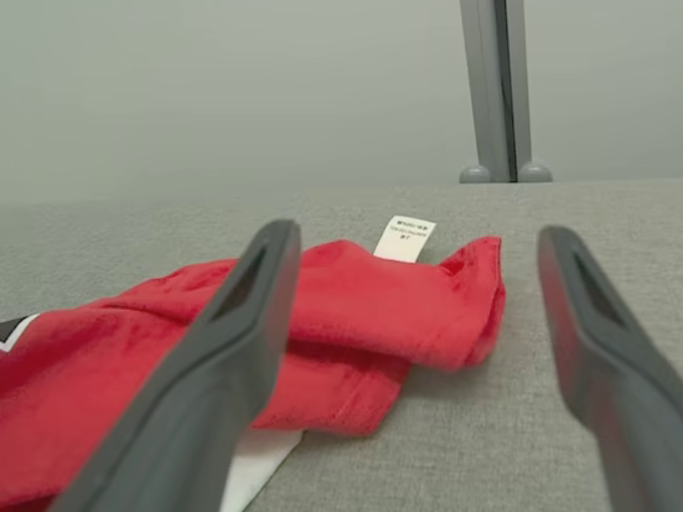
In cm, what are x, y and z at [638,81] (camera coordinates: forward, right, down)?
(58.6, 30.8, -18.2)

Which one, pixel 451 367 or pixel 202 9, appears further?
pixel 202 9

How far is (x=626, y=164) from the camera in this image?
641mm

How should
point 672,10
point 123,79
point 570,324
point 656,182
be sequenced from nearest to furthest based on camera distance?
point 570,324 < point 656,182 < point 672,10 < point 123,79

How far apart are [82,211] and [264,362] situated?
0.481 metres

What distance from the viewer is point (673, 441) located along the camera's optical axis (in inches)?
2.54

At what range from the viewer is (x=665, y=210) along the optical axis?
338 mm

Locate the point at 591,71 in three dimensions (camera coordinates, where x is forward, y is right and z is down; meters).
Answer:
(0.598, 0.262, -0.195)

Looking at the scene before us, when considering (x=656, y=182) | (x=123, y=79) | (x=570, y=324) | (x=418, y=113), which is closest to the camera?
(x=570, y=324)

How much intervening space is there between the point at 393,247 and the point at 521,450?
129 millimetres

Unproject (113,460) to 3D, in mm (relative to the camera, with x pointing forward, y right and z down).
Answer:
(69, -24, 22)

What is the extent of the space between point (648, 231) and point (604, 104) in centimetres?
34.8

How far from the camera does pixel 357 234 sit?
0.377 m

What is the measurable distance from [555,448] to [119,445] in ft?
0.595

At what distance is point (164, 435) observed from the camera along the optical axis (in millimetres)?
72

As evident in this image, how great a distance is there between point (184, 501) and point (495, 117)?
656 millimetres

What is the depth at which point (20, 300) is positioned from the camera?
392 millimetres

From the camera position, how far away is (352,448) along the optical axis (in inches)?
9.28

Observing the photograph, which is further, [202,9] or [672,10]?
[202,9]

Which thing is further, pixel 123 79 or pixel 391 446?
pixel 123 79

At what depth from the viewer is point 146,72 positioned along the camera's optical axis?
2.578 ft

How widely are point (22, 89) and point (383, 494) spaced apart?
2.791 feet

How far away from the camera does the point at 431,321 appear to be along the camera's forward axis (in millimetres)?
242
